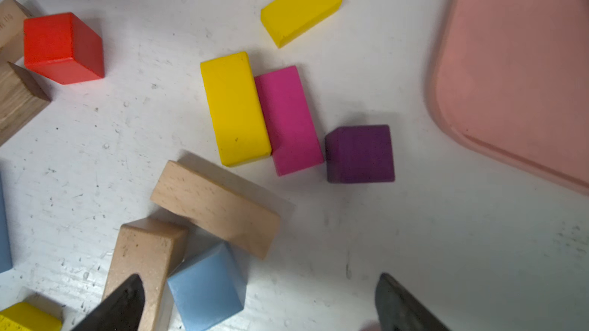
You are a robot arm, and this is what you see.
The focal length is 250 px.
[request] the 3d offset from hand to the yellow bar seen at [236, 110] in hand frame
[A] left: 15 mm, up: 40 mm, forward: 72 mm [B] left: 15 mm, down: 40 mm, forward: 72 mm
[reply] [A] left: 15 mm, up: 40 mm, forward: 72 mm
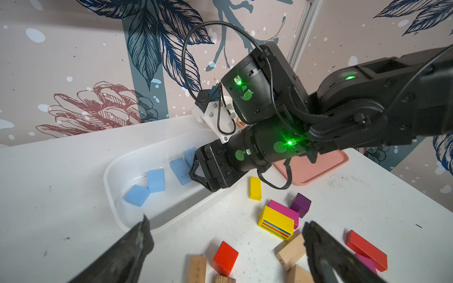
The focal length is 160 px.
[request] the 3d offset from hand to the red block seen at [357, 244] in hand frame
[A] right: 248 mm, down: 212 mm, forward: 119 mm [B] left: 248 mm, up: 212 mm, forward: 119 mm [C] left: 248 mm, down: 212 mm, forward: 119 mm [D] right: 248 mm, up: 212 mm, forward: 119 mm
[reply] [A] right: 248 mm, down: 212 mm, forward: 119 mm
